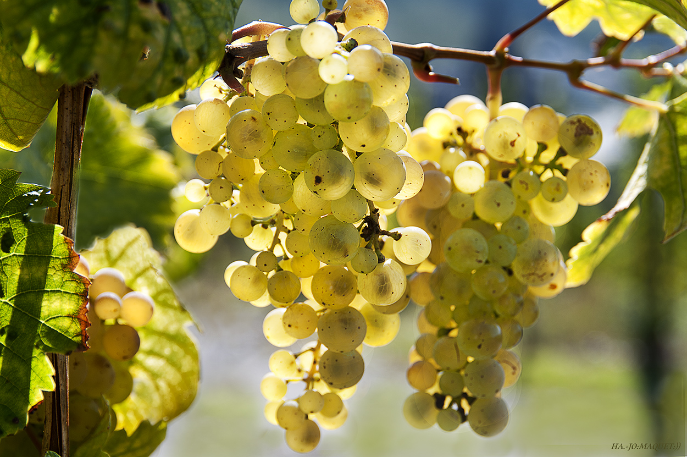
Give me the direct distance from the green leaf at column 159, row 336 to the grape bunch at column 491, row 247. Tell me briefly.

Around 0.132 m.

please estimate depth for the green leaf at column 159, row 336
Answer in a sentence.

The green leaf at column 159, row 336 sits about 0.263 m away.

Please identify which of point column 45, row 248 and the grape bunch at column 491, row 247 is nearest the camera. Tell me briefly.

Going with point column 45, row 248.

whats closer to the camera point column 421, row 67 or point column 344, row 172
Tell me briefly.

Point column 344, row 172, by the look of it.

